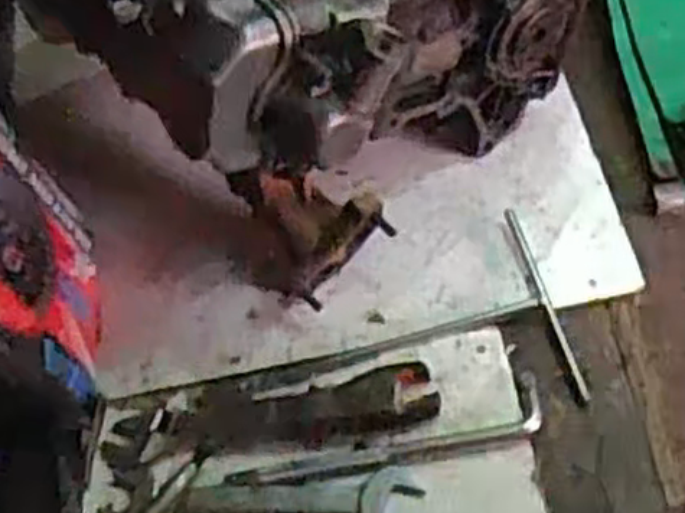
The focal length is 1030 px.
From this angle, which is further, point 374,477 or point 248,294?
point 248,294

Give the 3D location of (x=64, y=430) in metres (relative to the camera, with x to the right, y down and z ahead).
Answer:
(-0.227, 0.143, 0.860)

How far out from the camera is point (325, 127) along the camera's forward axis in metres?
0.72

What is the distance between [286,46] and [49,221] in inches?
11.60

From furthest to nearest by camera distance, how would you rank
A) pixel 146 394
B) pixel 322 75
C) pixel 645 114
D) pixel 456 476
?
pixel 645 114 → pixel 146 394 → pixel 456 476 → pixel 322 75

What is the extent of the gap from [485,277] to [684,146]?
0.89 metres

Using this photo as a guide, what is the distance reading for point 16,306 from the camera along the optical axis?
2.609 feet

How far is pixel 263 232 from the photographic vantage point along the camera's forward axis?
36.34 inches

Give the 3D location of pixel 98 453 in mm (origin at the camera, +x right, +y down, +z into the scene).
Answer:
(-195, 159, 844)

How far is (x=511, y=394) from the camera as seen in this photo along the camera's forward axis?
2.734ft

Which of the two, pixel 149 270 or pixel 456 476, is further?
pixel 149 270

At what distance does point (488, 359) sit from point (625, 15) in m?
1.02

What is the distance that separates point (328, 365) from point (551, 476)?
0.678 ft

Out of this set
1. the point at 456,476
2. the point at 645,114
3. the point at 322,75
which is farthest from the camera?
the point at 645,114

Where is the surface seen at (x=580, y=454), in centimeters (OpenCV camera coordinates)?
(18.9, 15.7, 80.3)

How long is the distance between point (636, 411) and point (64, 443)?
1.543 feet

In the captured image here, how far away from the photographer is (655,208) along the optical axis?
1.61 meters

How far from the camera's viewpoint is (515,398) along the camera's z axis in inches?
32.72

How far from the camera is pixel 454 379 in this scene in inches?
33.21

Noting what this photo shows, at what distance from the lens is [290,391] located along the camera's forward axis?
33.78 inches

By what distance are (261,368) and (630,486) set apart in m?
0.32

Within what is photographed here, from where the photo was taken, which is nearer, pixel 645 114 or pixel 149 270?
pixel 149 270

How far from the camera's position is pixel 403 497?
78.9 centimetres
